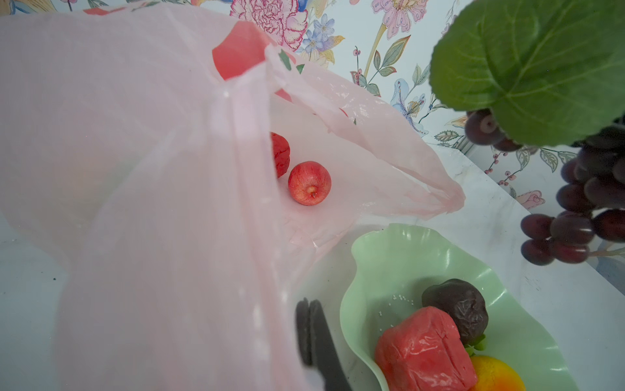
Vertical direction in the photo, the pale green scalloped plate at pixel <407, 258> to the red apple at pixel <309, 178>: up.
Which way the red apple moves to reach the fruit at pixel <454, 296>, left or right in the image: right.
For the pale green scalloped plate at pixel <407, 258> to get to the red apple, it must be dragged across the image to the left.
